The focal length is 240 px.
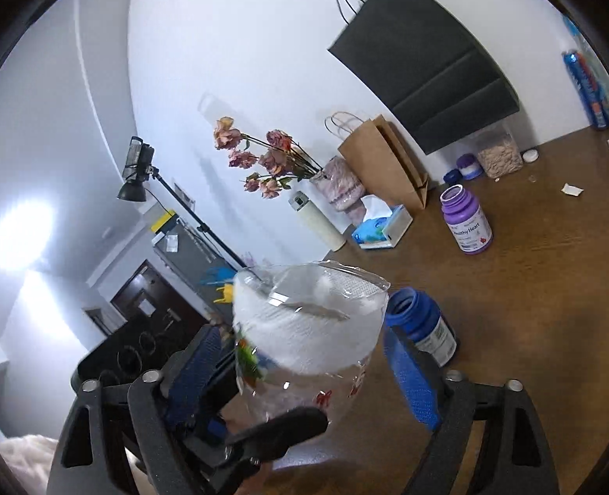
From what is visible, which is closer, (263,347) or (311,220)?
(263,347)

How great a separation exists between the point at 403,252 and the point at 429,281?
0.452ft

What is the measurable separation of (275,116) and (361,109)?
1.146 ft

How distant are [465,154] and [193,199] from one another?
212.9 cm

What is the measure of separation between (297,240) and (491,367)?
1.256 m

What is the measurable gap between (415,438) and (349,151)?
2.297ft

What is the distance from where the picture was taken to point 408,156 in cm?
60.2

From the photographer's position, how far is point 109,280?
3464 millimetres

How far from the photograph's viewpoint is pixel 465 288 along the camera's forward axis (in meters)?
0.279

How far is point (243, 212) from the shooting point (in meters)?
1.568

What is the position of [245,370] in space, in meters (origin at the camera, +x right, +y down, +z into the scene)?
(-0.027, 0.056, 0.097)

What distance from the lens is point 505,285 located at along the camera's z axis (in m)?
0.223

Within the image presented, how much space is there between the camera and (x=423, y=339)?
20.3cm

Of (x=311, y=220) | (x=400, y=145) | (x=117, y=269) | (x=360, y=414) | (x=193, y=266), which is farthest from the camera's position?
(x=117, y=269)

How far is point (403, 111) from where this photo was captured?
41.3 cm

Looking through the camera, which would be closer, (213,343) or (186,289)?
(213,343)

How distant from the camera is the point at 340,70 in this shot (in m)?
0.520

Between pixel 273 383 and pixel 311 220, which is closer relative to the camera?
pixel 273 383

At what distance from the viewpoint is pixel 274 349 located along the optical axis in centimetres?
8.9

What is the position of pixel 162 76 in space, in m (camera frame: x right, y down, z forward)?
(-0.798, -0.988, 0.925)

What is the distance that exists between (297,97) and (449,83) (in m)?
0.507

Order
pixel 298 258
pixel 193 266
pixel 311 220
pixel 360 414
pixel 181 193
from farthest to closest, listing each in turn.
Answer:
pixel 193 266 → pixel 181 193 → pixel 298 258 → pixel 311 220 → pixel 360 414

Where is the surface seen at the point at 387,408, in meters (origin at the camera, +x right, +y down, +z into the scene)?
(0.101, 0.191, 0.229)
